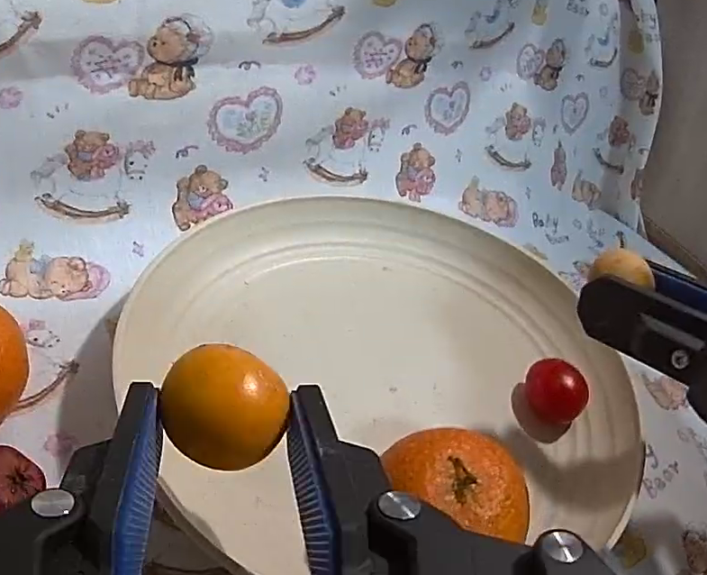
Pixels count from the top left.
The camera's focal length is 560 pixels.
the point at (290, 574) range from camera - 13.7 cm
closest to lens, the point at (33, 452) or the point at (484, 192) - the point at (33, 452)
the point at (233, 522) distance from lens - 14.3 cm
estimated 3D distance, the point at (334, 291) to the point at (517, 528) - 13.2 cm
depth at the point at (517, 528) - 13.3 cm
